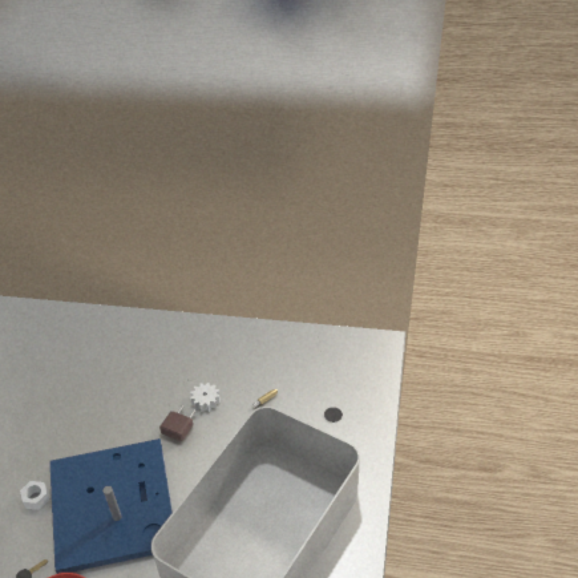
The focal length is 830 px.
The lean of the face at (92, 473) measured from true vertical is 90 deg.
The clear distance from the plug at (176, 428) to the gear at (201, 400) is 7 millimeters.
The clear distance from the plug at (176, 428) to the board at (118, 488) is 13 millimeters.
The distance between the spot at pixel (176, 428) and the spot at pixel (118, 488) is 113 millimeters.
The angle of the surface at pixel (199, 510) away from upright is 1 deg.
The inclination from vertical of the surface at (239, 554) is 90 deg.
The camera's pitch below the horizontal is 44 deg.
